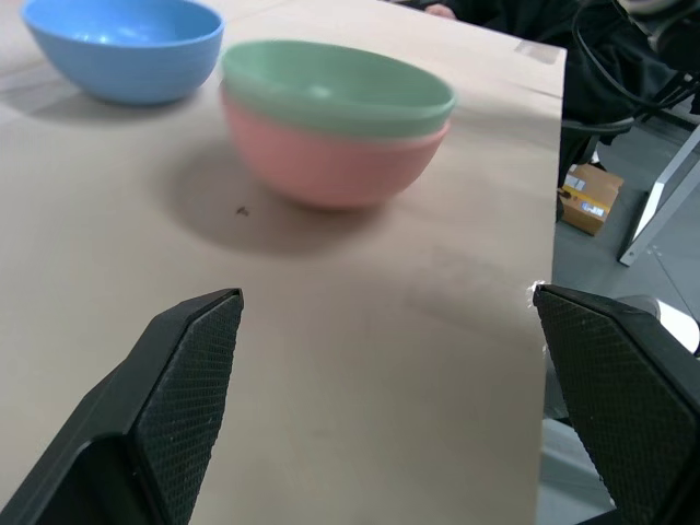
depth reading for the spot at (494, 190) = 33.6 centimeters
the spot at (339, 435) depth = 17.0 centimeters
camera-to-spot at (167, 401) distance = 6.3 centimeters
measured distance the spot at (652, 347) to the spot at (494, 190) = 28.5 centimeters
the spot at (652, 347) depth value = 6.8 centimeters
